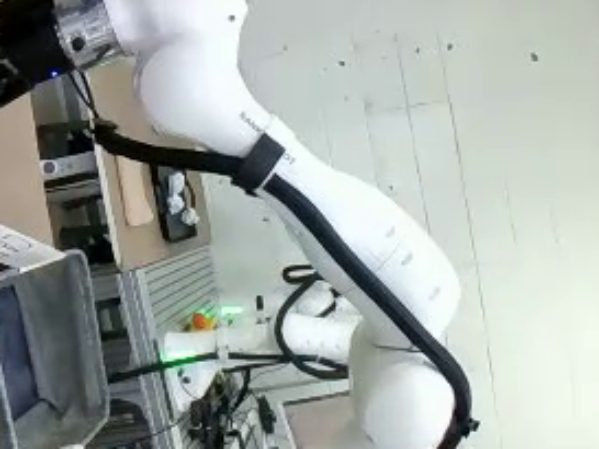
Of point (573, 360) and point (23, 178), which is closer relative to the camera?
point (23, 178)

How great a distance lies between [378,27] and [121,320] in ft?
5.613

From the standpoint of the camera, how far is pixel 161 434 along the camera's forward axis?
2000 mm

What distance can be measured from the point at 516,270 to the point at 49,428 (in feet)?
8.205

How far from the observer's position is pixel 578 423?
10.139ft

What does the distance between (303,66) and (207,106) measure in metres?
2.643

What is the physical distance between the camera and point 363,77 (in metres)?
3.214

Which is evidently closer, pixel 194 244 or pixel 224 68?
pixel 224 68

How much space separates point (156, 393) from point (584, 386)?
1904mm

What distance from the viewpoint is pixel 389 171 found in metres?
3.213

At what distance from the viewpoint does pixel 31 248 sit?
85.1 cm

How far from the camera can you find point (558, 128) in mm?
3085

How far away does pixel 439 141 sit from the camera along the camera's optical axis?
3170 millimetres

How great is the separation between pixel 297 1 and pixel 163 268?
4.866 feet

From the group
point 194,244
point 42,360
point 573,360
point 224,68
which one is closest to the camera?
point 224,68

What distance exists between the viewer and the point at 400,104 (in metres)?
3.194

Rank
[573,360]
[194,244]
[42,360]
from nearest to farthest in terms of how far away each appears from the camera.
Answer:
[42,360]
[194,244]
[573,360]

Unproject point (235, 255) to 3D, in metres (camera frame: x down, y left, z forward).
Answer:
(0.123, 0.258, 3.222)

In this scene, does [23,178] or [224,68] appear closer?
[224,68]

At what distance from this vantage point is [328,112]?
3246 millimetres

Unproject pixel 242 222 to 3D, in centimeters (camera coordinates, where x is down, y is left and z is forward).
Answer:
(-1.0, 23.0, 321.9)

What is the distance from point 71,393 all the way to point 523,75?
8.468ft

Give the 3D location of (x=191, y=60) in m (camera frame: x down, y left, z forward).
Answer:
(-0.144, 0.093, 0.680)
